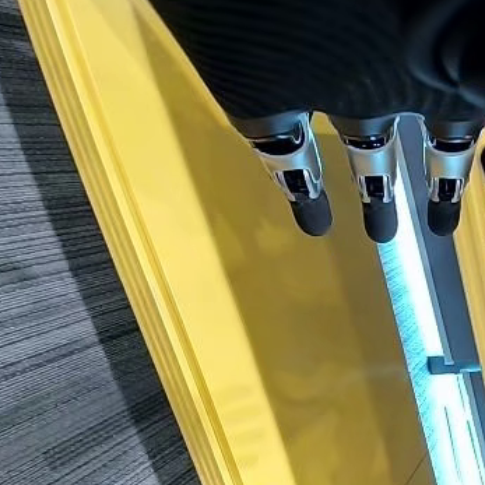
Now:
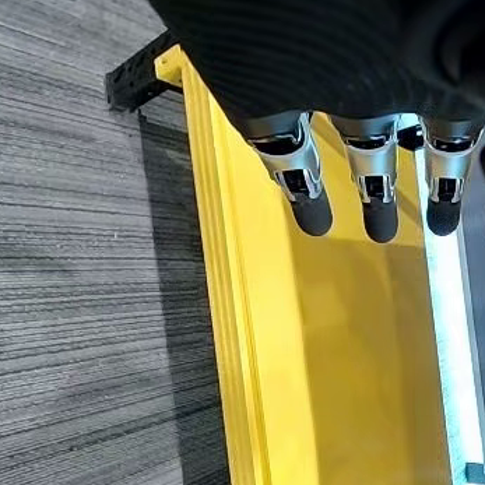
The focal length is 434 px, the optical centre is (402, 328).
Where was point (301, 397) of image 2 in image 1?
[223, 301]
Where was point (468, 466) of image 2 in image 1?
[430, 359]
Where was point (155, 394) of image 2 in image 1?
[70, 321]
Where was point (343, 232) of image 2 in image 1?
hidden
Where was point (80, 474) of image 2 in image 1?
[5, 408]
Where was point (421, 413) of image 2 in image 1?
[365, 308]
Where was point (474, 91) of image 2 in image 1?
on the gripper
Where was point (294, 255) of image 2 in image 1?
[183, 145]
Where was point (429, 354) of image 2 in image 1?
[367, 248]
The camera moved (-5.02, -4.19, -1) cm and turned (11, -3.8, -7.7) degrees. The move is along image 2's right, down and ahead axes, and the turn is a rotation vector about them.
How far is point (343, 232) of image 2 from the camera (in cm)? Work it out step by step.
Same point in image 1: hidden, so can't triangulate
Depth ≈ 61.5 cm
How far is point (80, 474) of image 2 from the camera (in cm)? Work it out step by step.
Same point in image 1: (5, 408)
Lens distortion: small
With the camera's turn undone = (5, 408) rotated by (-11, 3.8, 7.7) degrees = (28, 438)
Disparity in x = 28 - 80 = -52 px
Pixels from centre = 28 - 402 = -374 px
Depth = (focal length * move right - pixels from centre * move ahead) / disparity = (434 * (-5.02) - (-374) * (-1)) / (-52) = (-2178.68 - 374) / (-52) = -2552.68 / (-52) = 49.1 cm
